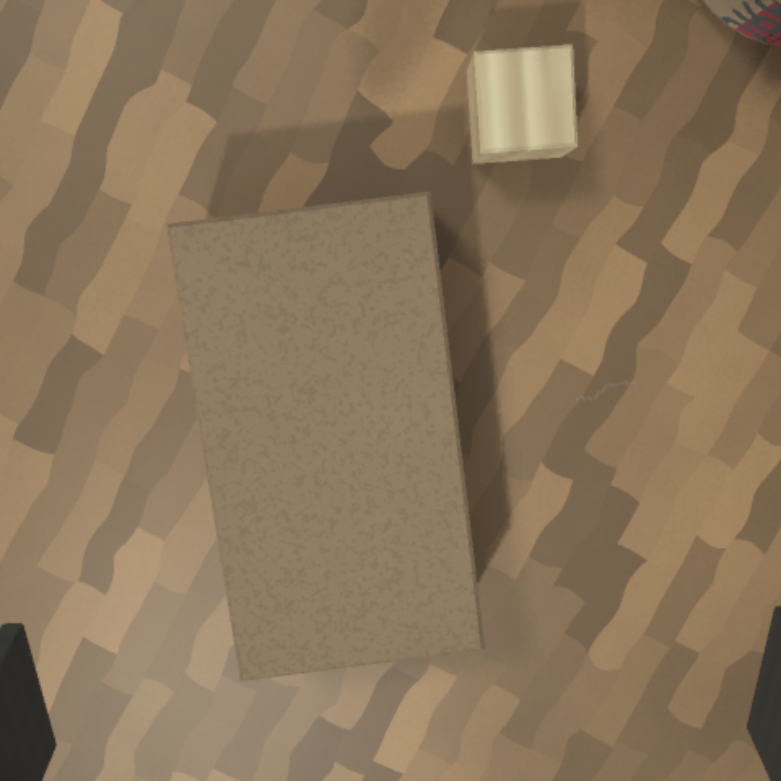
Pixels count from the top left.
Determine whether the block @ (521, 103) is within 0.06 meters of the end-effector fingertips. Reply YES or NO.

NO

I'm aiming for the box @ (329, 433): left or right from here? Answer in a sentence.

For the box @ (329, 433), it's left.

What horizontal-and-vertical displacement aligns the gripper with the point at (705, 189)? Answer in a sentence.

Shift 0.067 meters to the right and 0.010 meters up.

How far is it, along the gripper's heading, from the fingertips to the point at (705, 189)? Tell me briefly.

Something like 0.129 meters.

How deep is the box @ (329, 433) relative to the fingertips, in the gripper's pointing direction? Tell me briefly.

Around 0.085 meters to go.

